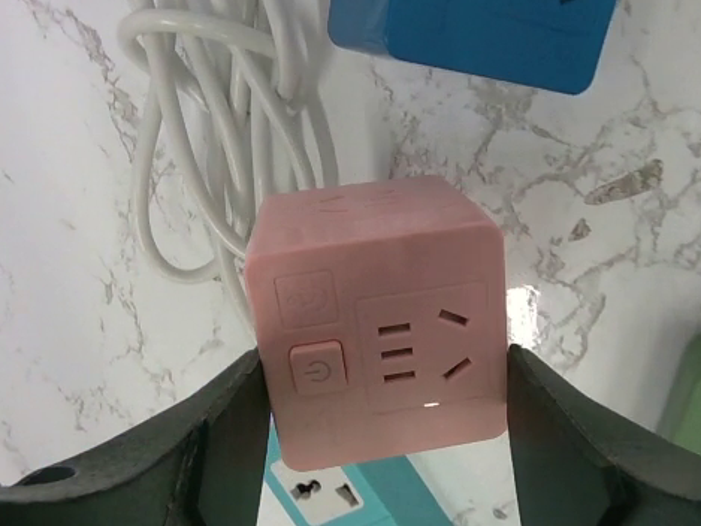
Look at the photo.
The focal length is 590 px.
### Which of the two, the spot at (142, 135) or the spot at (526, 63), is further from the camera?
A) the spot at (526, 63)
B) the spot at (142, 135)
B)

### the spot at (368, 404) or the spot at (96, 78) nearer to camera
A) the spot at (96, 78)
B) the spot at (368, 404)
B)

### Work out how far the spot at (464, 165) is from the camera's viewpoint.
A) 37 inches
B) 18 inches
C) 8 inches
C)

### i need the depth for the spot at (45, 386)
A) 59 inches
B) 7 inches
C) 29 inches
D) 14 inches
D)

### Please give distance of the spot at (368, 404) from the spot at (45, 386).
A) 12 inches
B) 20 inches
A)

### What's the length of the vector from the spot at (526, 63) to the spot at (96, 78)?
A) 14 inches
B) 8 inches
B)

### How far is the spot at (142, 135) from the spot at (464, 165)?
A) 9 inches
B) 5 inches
B)

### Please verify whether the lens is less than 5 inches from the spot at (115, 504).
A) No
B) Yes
B)

